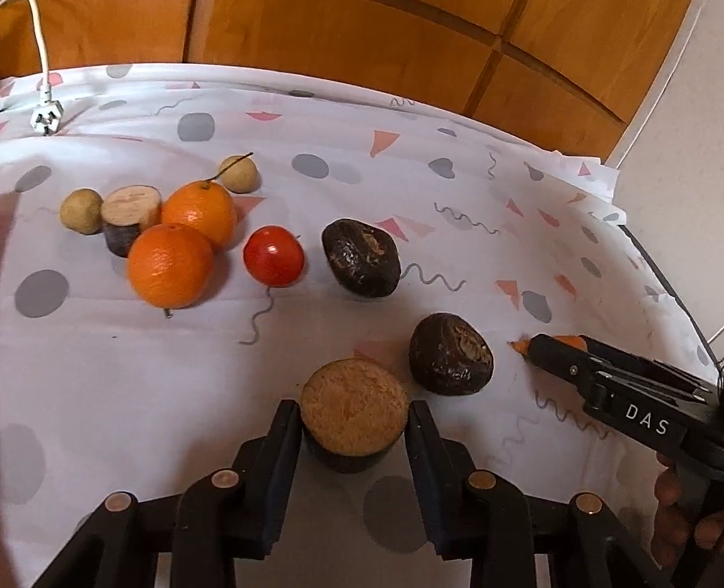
The spot at (447, 8) is farther from the camera than the spot at (638, 370) by 16.8 cm.
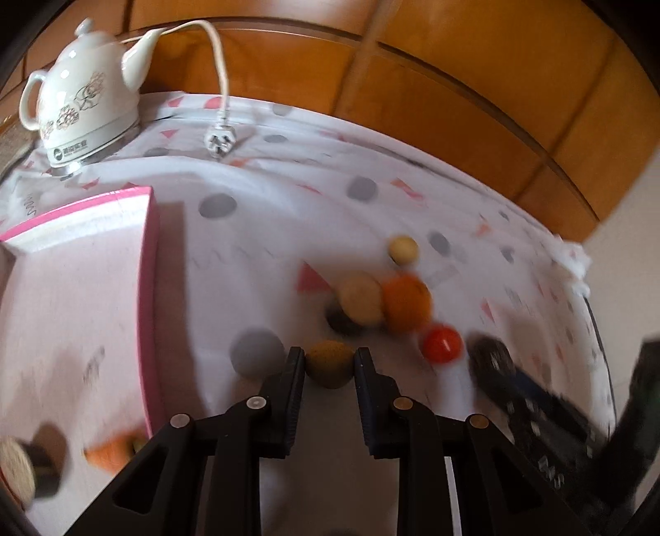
The spot at (430, 240) is farther from the camera than the spot at (273, 365) by 11.7 cm.
